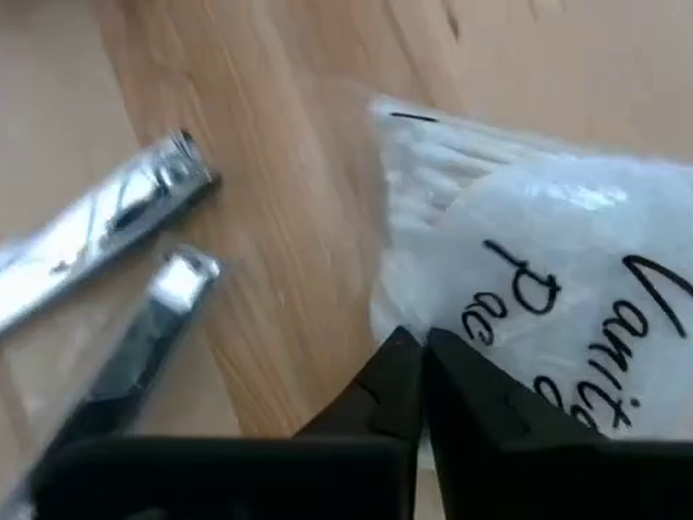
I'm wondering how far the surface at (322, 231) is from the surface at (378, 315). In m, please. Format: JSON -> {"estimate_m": 0.03}
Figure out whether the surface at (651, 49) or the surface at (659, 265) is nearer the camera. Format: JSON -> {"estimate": "surface at (659, 265)"}
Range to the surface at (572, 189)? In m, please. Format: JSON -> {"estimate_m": 0.10}
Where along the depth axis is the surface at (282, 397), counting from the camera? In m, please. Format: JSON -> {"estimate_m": 0.12}
